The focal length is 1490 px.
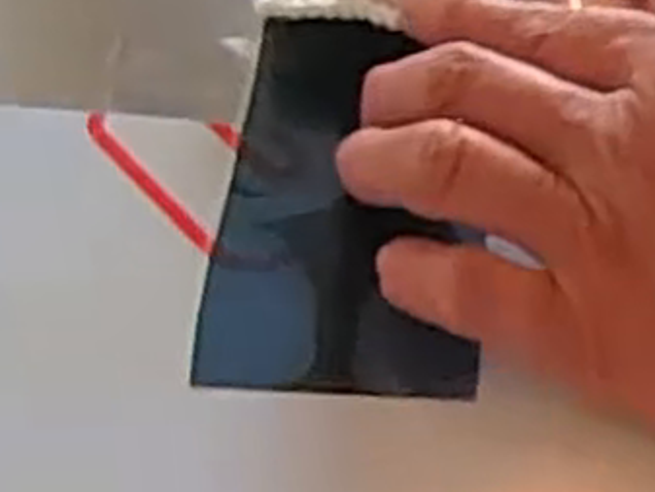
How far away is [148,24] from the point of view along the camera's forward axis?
39.3 centimetres

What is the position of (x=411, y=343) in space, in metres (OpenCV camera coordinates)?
(0.017, 0.020, 0.310)

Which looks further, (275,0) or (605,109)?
(275,0)

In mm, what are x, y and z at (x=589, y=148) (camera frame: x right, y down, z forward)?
(52, -19, 294)

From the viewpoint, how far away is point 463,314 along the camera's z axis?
0.981 ft

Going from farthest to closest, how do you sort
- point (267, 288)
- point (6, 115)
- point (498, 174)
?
point (6, 115), point (267, 288), point (498, 174)

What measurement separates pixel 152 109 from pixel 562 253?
4.74 inches

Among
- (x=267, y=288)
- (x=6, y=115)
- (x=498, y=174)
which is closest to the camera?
(x=498, y=174)

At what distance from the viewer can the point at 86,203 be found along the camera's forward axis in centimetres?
35.5

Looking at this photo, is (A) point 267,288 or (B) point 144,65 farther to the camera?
(B) point 144,65

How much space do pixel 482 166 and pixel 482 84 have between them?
1.9 cm

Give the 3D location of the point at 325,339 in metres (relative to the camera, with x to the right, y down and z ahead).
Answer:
(0.000, 0.020, 0.319)

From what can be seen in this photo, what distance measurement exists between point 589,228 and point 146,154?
0.378 ft

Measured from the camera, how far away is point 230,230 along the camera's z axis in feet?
1.114

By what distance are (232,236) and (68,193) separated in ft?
0.147

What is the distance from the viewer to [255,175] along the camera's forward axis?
1.151ft

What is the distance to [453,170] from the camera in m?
0.298

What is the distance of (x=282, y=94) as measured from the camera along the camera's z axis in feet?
1.215

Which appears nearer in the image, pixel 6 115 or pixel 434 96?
pixel 434 96

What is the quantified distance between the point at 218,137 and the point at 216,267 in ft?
0.129

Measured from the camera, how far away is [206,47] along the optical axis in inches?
15.19

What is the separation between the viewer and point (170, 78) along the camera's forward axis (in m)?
0.374
